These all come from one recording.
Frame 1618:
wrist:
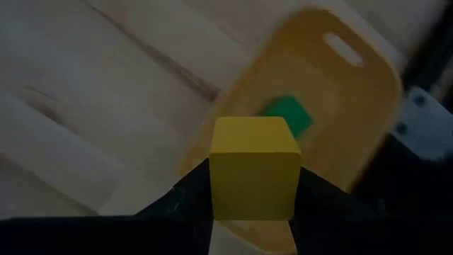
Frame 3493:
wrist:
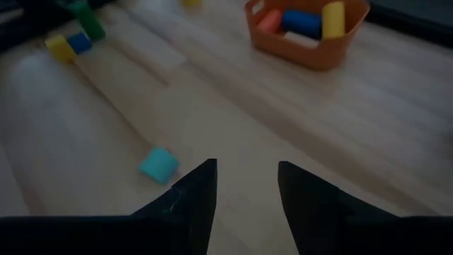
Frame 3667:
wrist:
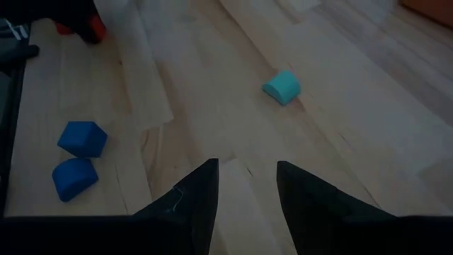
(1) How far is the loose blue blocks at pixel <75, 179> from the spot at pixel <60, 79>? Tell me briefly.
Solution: Just about 19.4 cm.
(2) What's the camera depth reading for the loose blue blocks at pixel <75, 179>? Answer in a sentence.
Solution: That's 22.7 cm.
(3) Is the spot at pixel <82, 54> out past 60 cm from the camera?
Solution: No.
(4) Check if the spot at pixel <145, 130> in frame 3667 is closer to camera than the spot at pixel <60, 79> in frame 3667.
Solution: Yes.
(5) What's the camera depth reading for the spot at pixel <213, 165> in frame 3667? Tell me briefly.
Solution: 9.8 cm, roughly.
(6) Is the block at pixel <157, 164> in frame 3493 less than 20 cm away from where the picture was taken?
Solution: No.
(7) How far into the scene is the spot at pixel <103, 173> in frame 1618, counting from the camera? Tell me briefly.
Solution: Looks like 19.0 cm.
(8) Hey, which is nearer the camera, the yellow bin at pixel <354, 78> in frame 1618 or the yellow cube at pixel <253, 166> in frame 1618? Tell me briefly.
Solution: Looks like the yellow cube.
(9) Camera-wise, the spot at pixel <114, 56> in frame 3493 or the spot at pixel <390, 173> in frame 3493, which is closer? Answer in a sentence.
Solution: That's the spot at pixel <390, 173> in frame 3493.
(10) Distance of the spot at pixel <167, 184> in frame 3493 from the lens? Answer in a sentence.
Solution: Its depth is about 24.8 cm.
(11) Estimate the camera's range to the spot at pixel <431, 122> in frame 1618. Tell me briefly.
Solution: Looks like 20.6 cm.
